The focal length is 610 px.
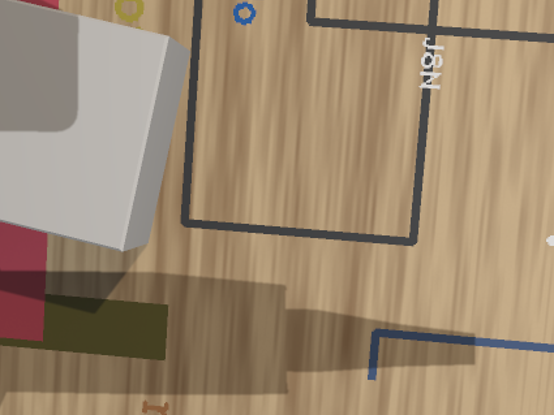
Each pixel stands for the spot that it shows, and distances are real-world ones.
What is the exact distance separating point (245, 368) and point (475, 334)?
75 mm

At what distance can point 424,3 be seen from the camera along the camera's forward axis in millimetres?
187

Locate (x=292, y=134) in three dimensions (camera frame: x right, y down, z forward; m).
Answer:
(0.005, -0.023, 0.195)

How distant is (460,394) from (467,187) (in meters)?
0.07

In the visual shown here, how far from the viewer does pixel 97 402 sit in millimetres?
209

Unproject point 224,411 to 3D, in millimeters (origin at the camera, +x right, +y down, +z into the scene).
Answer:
(-17, 68, 203)

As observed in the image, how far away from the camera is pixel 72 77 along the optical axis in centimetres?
17.9

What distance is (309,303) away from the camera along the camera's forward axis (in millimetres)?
197

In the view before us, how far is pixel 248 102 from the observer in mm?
196

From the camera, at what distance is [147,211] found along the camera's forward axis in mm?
194

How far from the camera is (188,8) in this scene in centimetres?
19.7

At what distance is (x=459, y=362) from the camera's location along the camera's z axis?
0.629 ft

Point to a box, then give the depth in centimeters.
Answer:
(56, 121), 18.1 centimeters
